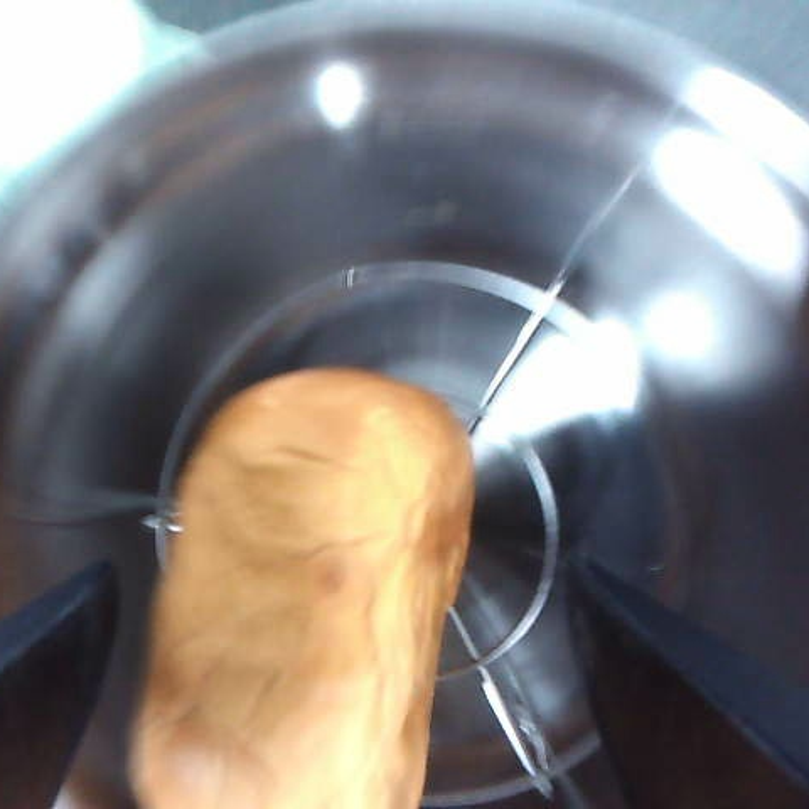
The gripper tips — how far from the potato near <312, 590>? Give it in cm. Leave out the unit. 1.0
